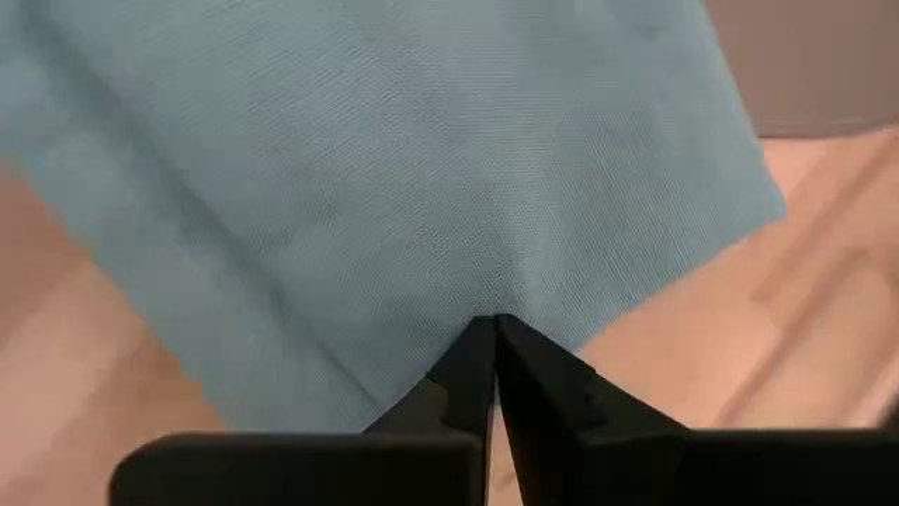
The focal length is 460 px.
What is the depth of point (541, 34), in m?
0.100
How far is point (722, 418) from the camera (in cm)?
12.6
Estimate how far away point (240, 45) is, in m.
0.086
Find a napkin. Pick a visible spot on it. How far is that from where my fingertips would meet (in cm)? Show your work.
Where the fingertips would meet: pixel (495, 337), depth ≈ 11.0 cm
Napkin: pixel (420, 167), depth ≈ 10.0 cm
Ahead = object depth - fingertip depth = 10.0 - 11.0 = -1.0 cm
Right of the fingertips ≈ -1.7 cm
Down from the fingertips ≈ -3.9 cm
Distance = √(ahead² + right² + down²) = √((-1.0)² + (-1.7)² + (-3.9)²) = 4.4 cm
